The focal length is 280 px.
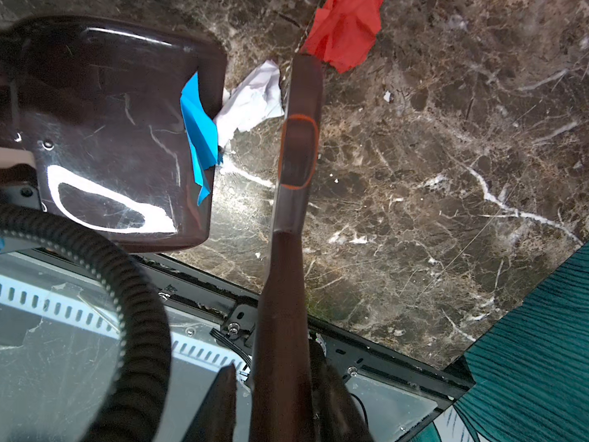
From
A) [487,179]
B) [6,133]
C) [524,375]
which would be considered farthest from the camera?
[524,375]

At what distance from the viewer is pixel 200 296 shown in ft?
1.003

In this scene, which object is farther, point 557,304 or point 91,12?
point 557,304

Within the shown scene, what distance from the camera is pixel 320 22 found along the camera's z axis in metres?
0.190

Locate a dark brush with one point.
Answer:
(295,150)

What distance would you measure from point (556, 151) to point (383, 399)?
376mm

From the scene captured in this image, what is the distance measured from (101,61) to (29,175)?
4.63 inches

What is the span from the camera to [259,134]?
24.1 centimetres

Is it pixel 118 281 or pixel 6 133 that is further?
pixel 6 133

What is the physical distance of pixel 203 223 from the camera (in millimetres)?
269

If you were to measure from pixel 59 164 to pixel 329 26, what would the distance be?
23.5cm

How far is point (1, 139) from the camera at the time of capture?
0.175 metres

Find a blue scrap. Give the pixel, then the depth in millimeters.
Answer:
(199, 133), 229 millimeters

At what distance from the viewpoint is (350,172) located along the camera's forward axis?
0.271m

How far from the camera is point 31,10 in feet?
0.591

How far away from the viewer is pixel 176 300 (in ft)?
1.008

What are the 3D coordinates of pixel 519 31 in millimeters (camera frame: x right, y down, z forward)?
(180, -143, 240)

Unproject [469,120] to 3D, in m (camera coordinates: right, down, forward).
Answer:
(0.158, -0.086, 0.266)

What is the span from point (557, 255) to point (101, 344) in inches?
21.95
